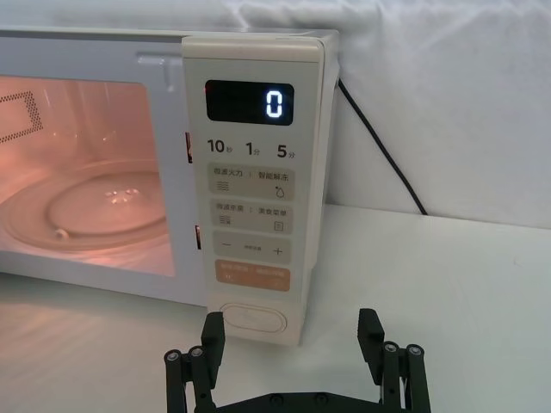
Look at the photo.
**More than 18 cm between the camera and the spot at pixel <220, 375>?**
Yep

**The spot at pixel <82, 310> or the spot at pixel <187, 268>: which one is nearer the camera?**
The spot at pixel <187, 268>

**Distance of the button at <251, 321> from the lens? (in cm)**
28.8 cm

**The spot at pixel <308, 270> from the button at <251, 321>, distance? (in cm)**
6.6 cm

